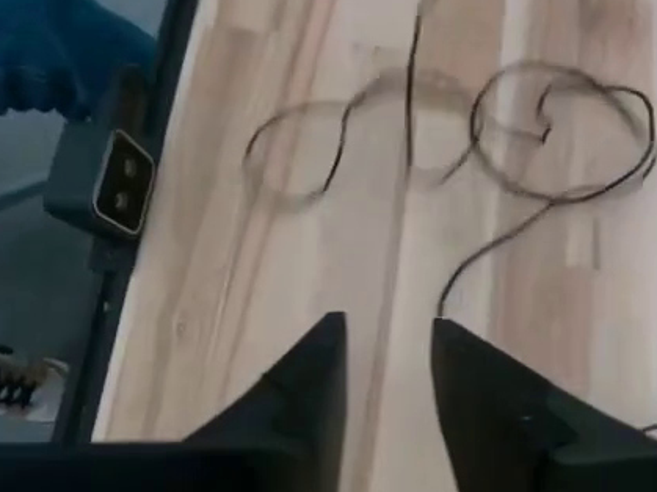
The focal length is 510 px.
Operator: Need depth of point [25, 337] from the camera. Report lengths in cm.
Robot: 102.4 cm
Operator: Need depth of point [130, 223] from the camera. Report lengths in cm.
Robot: 25.7 cm
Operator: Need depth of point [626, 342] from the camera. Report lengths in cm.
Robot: 25.2 cm
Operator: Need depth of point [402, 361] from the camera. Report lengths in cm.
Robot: 25.7 cm
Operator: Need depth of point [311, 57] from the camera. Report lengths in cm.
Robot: 30.0 cm
